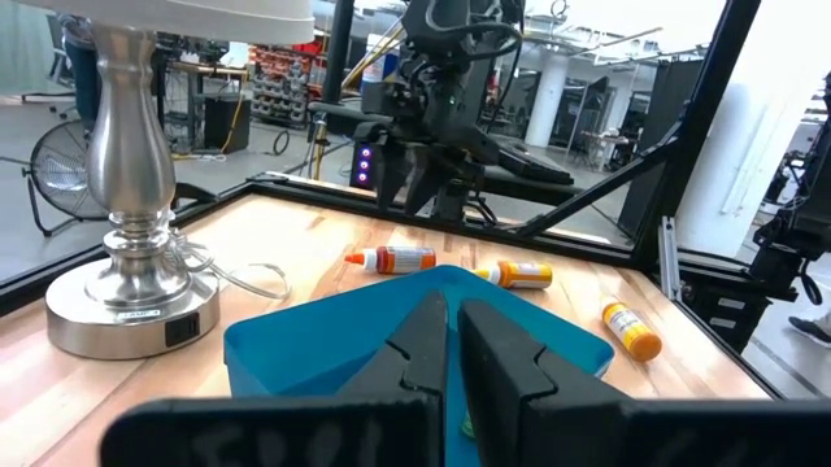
- Give the two-axis move, ignoring depth, that centers the gripper on the teal-blue tray at (301,348).
[A] 10.5 cm to the left; 14.3 cm up
[B] 10.5 cm to the right; 14.3 cm down
[C] 10.5 cm to the right; 14.3 cm up
[D] 10.5 cm to the left; 14.3 cm down
- [D]
- Tell me whether the jaws would still fall short of the teal-blue tray at (301,348) once pushed 15 cm along their axis.
[A] Yes
[B] No
- [A]
